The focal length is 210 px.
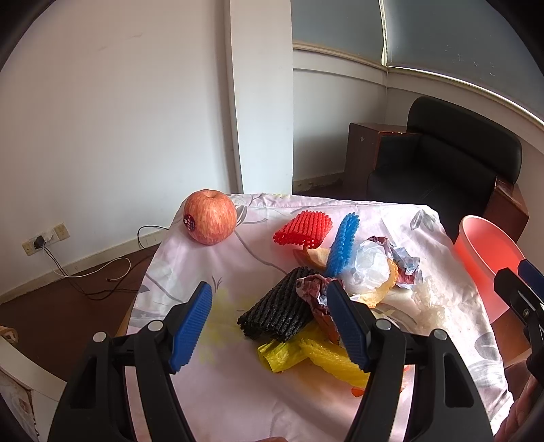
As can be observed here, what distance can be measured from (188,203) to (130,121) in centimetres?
75.6

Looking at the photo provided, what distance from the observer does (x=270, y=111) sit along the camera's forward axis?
811mm

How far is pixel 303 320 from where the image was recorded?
0.535ft

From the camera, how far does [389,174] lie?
0.832 meters

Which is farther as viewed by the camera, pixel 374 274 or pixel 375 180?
pixel 375 180

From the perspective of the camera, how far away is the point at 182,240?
30.6 cm

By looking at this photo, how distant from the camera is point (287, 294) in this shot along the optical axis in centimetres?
18.5

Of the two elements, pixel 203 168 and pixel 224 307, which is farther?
pixel 203 168

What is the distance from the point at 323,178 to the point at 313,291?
1.399 m

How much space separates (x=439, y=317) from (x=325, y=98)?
1.336 m

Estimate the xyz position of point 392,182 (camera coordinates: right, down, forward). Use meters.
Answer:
(0.530, -0.209, 0.784)

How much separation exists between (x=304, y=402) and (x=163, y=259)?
0.254 meters

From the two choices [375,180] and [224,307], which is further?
[375,180]

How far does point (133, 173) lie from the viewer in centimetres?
80.0

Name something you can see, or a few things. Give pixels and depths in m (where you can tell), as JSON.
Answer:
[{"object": "black foam net", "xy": [277, 315]}, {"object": "apple", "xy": [210, 217], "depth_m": 0.276}, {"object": "counter", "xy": [238, 401], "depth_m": 0.142}, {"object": "yellow bag", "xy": [289, 352], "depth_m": 0.154}]

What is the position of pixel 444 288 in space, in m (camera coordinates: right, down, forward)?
(0.255, 0.085, 0.220)

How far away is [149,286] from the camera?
0.772 ft

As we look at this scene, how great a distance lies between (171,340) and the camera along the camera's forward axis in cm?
6.9
